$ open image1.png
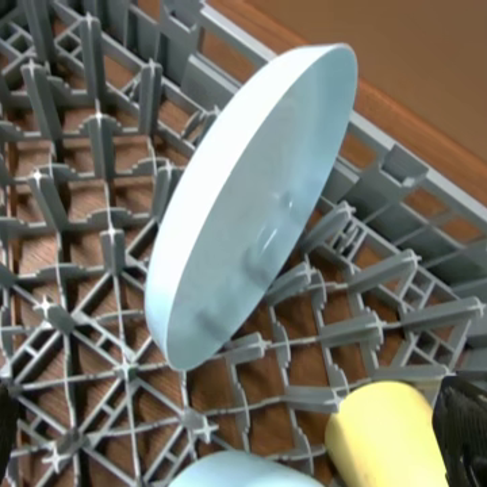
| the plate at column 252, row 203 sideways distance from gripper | right by 1.8 cm |
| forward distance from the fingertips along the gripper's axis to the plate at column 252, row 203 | 19.0 cm |
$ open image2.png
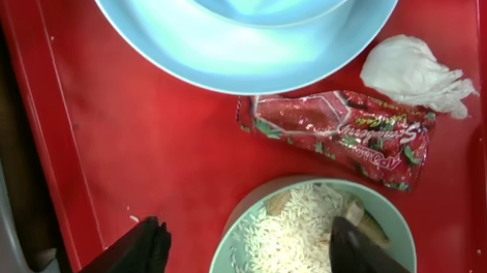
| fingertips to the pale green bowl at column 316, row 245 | right by 4.5 cm, down by 10.1 cm, forward by 8.9 cm |
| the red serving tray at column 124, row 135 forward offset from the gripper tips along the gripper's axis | 10.5 cm |
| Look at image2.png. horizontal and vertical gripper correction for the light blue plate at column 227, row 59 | left by 1.2 cm, up by 1.5 cm |
